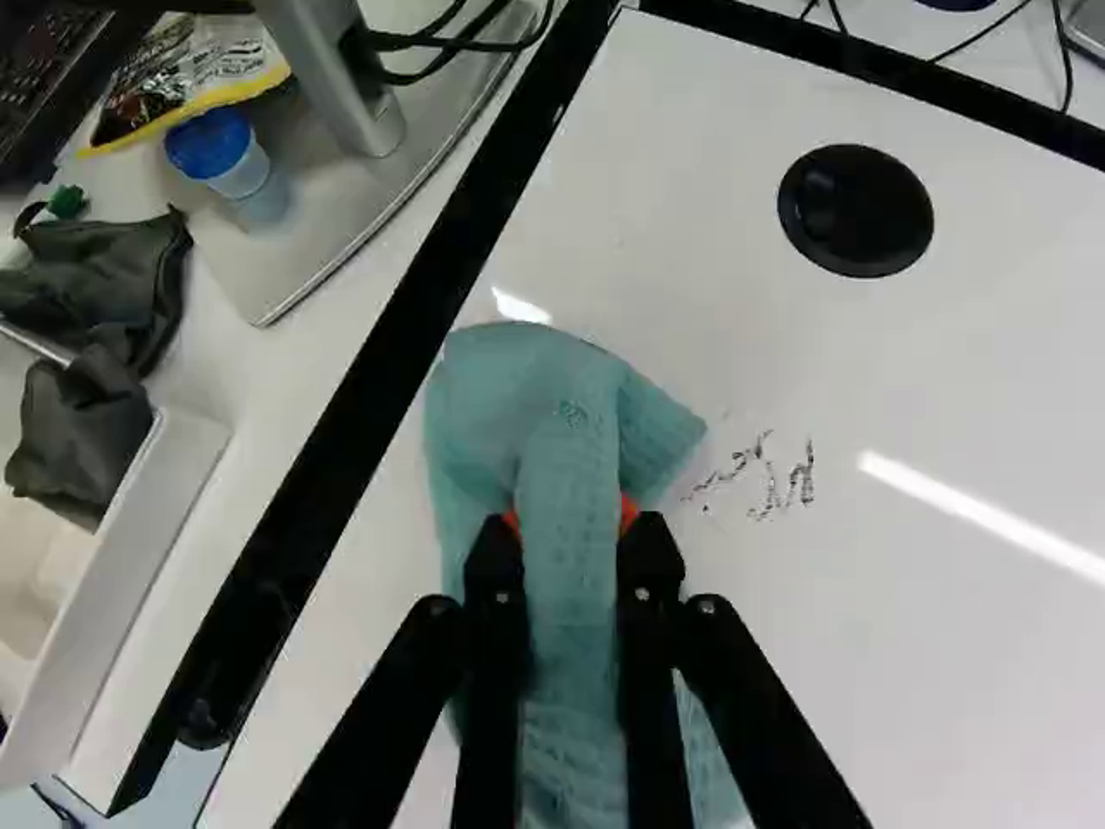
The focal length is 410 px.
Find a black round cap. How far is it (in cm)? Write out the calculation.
Pixel: (855, 209)
Edges: (777, 211), (933, 211)
Span in the image = 933 - 777 = 156 px
Physical span ≈ 9.1 cm
Depth = focal length * physical span / span in the image = 410 * 9.1 / 156 = 23.9 cm
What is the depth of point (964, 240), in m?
0.229
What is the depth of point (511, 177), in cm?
30.8
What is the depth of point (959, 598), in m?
0.193
